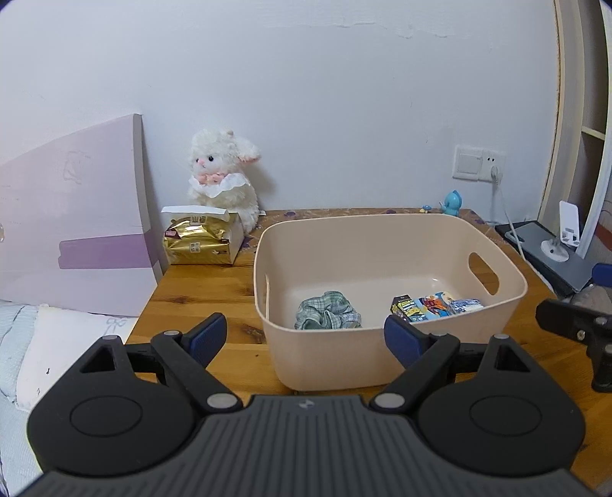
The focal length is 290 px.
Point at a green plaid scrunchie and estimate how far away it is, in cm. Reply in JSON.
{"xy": [327, 315], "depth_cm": 34.1}
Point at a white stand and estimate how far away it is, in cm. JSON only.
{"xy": [551, 245], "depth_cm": 58.4}
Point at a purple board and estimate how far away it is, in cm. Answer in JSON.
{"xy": [73, 222], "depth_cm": 59.5}
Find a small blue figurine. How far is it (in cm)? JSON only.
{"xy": [451, 202], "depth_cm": 63.5}
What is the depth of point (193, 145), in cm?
52.9
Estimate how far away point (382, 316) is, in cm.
38.5
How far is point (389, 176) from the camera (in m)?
0.677
